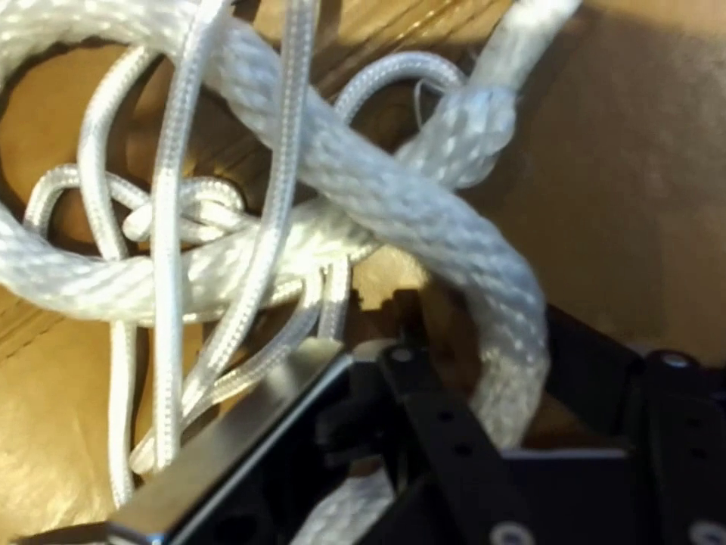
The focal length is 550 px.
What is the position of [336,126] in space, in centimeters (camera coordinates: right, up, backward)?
(-0.7, 3.7, -14.0)

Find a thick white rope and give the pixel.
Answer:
(419, 205)

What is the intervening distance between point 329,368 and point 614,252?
0.090 m

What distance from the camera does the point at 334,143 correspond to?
0.452 ft

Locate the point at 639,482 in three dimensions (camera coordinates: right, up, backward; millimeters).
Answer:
(45, -34, -89)

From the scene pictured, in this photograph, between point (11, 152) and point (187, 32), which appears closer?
point (187, 32)

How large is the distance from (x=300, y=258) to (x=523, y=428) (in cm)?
7.6

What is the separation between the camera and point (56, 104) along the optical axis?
16.1cm

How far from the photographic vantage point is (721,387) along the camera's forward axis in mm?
120

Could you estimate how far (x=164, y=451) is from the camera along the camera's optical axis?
14.9 cm

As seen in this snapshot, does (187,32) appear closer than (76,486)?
Yes

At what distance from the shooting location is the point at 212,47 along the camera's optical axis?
5.53 inches

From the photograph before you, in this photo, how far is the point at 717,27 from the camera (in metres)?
0.145

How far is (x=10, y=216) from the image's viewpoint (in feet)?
0.515

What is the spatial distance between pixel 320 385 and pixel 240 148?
7.8cm

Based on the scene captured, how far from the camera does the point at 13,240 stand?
151mm

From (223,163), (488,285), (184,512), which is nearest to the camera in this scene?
(184,512)

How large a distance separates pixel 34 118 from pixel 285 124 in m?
0.079
